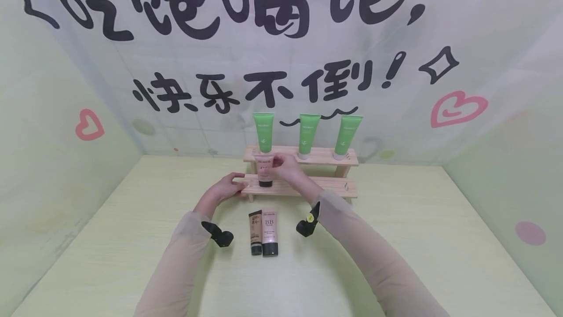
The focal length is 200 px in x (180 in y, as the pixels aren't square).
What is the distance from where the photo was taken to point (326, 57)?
15.86 inches

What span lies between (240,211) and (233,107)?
0.963 feet

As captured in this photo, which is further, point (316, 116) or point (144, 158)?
point (144, 158)

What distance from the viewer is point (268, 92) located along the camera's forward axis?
0.47 metres

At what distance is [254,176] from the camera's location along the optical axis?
557 mm

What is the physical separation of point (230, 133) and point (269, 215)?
0.27 m

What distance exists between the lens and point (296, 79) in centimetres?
44.0

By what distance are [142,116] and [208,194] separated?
33.1 centimetres

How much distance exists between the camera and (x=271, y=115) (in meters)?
0.45

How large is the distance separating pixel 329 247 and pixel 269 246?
5.37 inches

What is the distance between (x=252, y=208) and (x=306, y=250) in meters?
0.18

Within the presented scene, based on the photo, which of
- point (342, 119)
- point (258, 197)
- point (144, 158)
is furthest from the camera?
point (144, 158)

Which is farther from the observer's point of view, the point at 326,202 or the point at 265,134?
the point at 265,134

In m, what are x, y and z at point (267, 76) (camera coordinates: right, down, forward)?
(-0.031, -0.193, 0.438)

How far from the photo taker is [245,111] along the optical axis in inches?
20.33

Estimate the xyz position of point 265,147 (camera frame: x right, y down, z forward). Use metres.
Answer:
(-0.041, -0.027, 0.500)

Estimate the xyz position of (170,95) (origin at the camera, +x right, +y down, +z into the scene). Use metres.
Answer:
(-0.269, -0.165, 0.491)

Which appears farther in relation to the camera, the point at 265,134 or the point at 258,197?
the point at 258,197

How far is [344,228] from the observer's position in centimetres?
32.9

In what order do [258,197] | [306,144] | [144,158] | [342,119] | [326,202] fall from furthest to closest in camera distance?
[144,158], [258,197], [306,144], [342,119], [326,202]

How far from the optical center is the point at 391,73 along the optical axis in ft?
1.45

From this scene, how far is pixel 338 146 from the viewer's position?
488mm

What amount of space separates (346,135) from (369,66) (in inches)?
6.46
